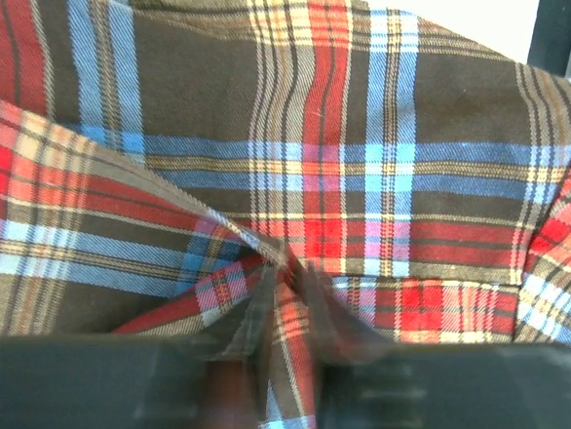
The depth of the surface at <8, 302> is 148 millimeters.
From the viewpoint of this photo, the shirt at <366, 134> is 160 millimeters away.
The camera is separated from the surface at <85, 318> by 153 millimeters.
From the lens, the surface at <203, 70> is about 137 millimeters away.
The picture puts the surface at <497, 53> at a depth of 161 millimeters.
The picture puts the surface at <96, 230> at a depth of 145 millimeters.
